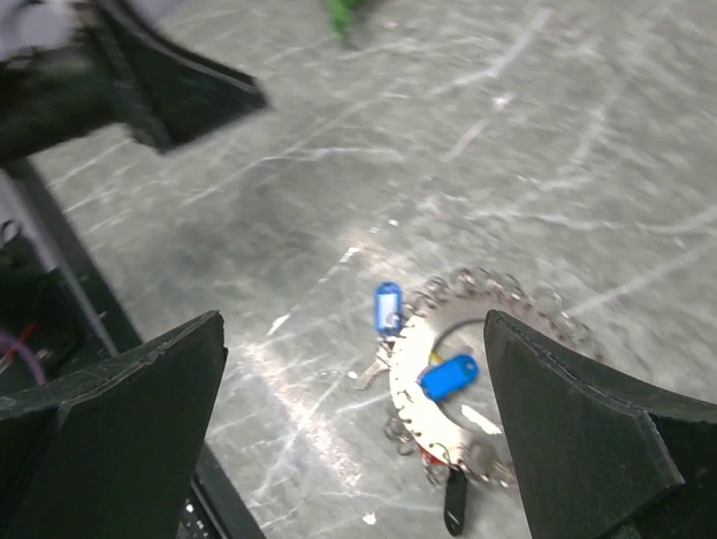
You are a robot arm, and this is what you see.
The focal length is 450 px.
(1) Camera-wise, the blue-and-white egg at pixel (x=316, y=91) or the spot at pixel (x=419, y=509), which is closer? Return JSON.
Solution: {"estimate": null}
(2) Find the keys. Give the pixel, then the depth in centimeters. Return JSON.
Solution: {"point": [387, 305], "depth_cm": 39}
